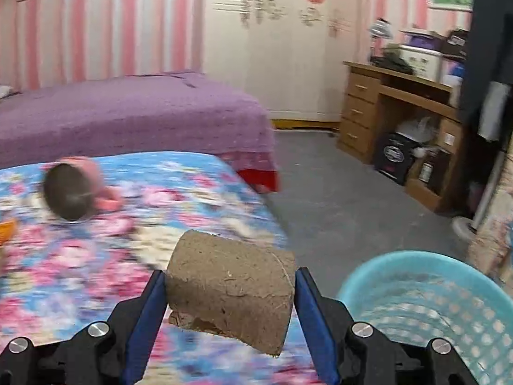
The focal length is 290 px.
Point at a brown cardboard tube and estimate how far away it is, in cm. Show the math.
Location: (231, 292)
Endpoints: (166, 268), (292, 307)
Size in the image = √((292 - 166)² + (307 - 268)²) = 132 px
Physical size ≈ 5.5 cm
Distance from the camera = focal length · physical size / size in the image = 290 · 5.5 / 132 = 12.1 cm
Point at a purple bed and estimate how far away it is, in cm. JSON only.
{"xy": [83, 119], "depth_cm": 90.2}
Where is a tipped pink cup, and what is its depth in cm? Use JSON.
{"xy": [75, 190], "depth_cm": 32.1}
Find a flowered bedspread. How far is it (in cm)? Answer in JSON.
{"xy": [68, 280], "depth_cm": 23.3}
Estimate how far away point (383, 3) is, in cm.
188.4
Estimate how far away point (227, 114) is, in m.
1.01
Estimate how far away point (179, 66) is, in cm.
263.8
